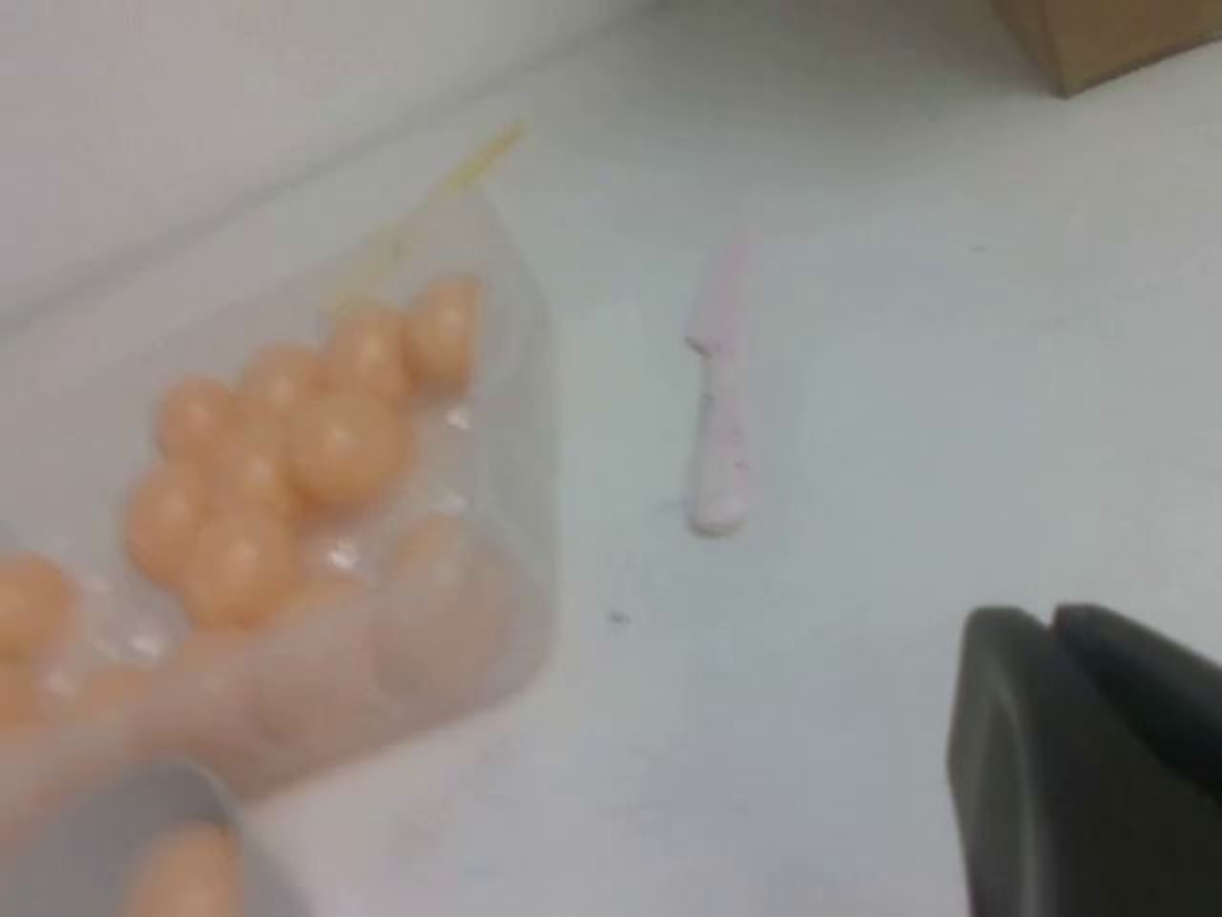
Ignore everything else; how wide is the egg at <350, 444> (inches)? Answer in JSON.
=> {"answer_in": 1.9}
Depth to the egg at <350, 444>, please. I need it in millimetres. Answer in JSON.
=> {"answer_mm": 466}
